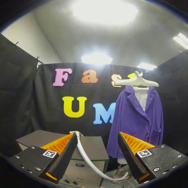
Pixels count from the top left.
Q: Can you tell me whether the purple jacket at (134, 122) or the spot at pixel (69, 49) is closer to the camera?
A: purple jacket at (134, 122)
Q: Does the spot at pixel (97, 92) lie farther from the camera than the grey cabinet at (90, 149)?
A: yes
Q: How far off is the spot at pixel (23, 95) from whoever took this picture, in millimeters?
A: 776
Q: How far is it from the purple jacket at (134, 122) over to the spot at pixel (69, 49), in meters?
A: 2.617
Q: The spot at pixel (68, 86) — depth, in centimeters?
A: 108.8
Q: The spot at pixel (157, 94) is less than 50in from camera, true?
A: yes
